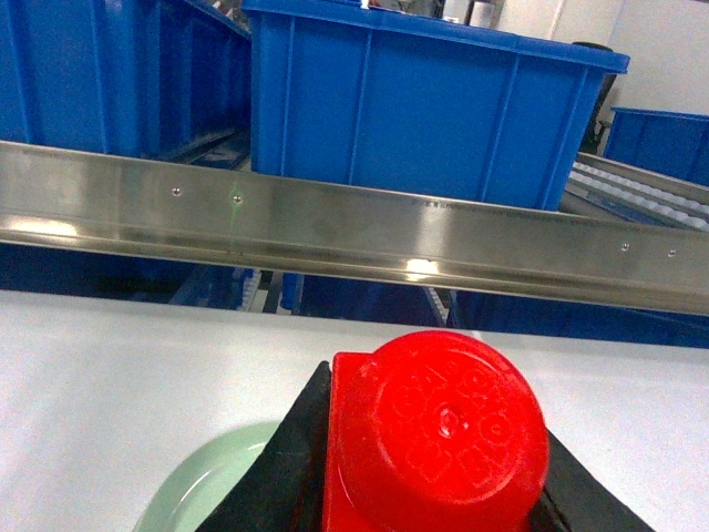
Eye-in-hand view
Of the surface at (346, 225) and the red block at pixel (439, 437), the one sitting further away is the surface at (346, 225).
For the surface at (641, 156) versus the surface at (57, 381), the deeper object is the surface at (641, 156).
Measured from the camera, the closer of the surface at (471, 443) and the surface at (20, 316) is the surface at (471, 443).
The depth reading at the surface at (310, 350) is 48 cm.
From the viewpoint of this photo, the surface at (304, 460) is 7 cm away.
